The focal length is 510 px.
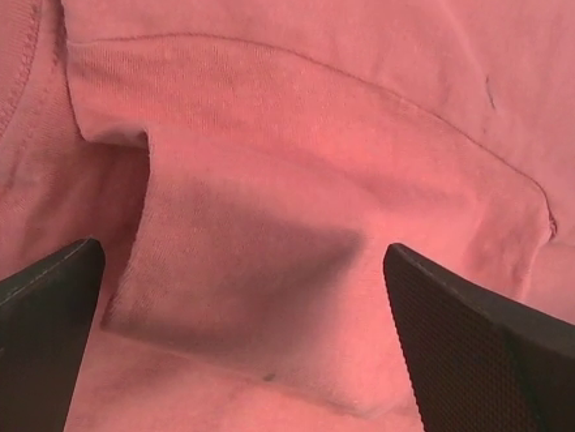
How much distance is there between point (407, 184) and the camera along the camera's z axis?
0.663ft

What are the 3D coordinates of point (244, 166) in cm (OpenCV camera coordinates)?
(-1.3, -1.5, 15.3)

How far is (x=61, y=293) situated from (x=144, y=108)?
0.202 ft

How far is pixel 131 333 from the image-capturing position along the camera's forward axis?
153mm

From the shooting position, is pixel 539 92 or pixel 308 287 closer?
pixel 308 287

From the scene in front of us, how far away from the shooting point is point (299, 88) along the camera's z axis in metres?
0.174

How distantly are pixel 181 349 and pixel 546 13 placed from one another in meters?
0.194

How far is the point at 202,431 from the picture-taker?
191 mm

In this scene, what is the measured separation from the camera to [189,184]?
14.1 centimetres

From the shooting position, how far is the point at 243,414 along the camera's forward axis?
198mm

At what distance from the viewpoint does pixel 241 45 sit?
0.160 m

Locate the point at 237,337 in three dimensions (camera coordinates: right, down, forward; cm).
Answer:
(-1.6, 3.9, 16.4)

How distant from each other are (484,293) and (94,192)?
0.109m

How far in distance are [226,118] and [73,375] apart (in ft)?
0.290

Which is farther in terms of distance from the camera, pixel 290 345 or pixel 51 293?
pixel 290 345

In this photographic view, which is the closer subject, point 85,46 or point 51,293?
point 51,293

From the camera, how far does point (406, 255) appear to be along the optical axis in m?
0.133
